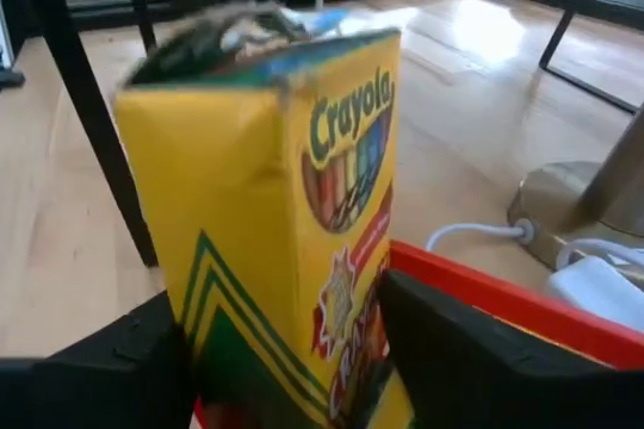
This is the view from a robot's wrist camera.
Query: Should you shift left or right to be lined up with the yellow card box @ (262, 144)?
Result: The answer is left.
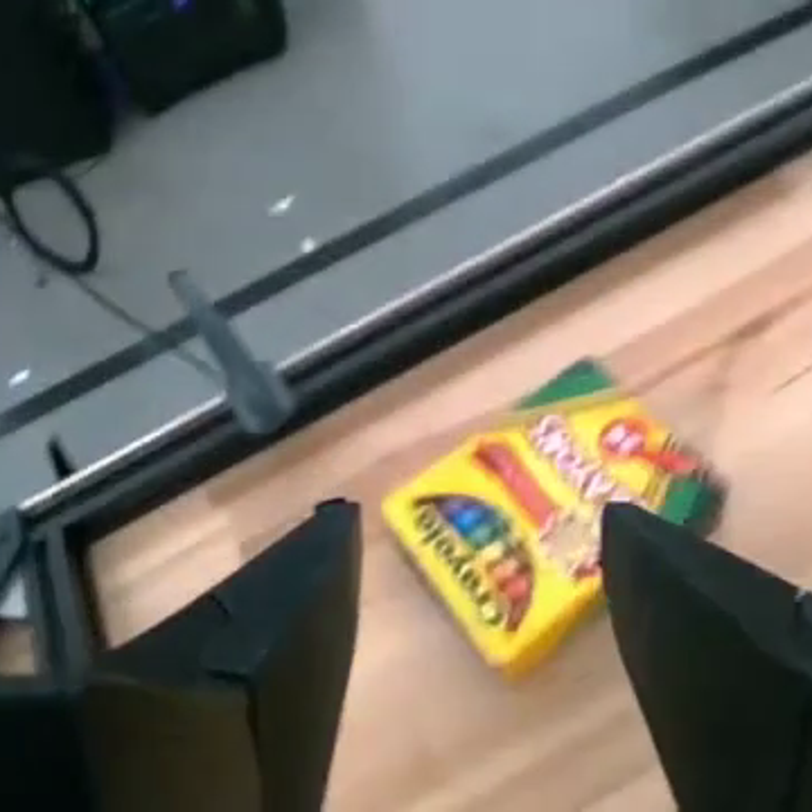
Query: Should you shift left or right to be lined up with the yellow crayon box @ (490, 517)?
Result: The answer is right.
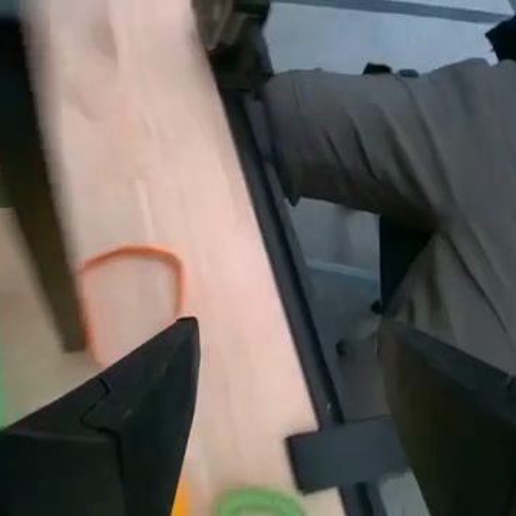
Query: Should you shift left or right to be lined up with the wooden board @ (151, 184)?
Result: The answer is left.
